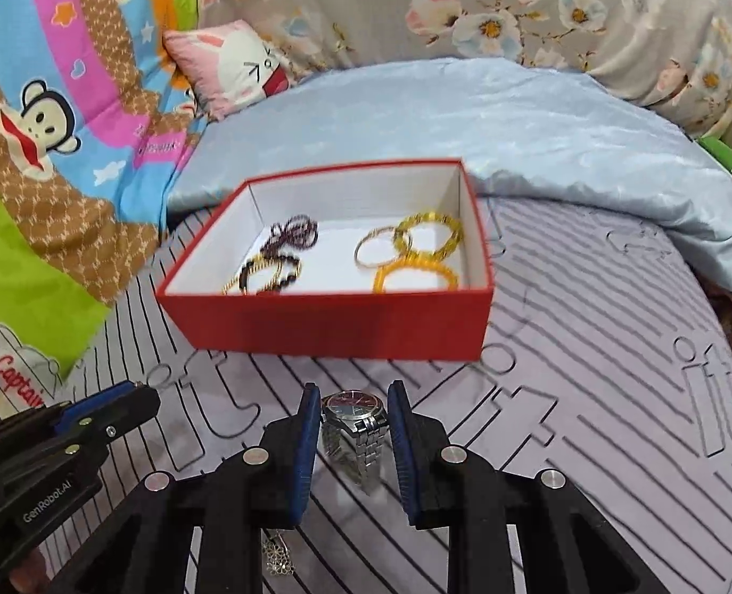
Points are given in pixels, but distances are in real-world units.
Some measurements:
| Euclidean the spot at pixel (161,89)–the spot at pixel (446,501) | 0.92 m |
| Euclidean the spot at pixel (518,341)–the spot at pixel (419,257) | 0.11 m |
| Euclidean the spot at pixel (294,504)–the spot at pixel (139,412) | 0.12 m |
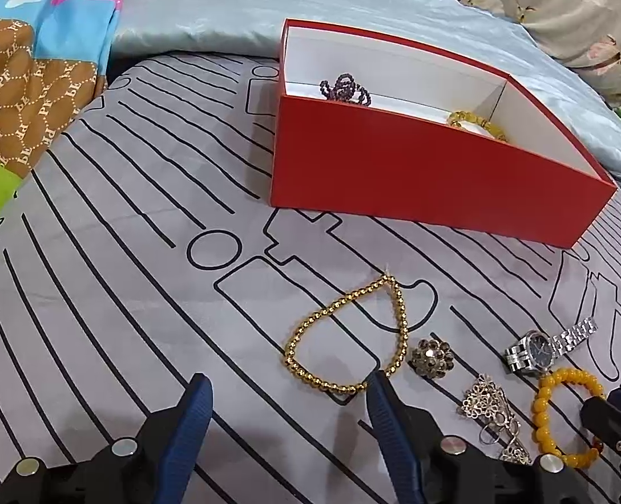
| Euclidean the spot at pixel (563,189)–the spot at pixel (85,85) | 0.41 m |
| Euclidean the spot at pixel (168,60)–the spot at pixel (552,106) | 0.49 m |
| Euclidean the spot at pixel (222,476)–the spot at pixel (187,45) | 0.37 m |
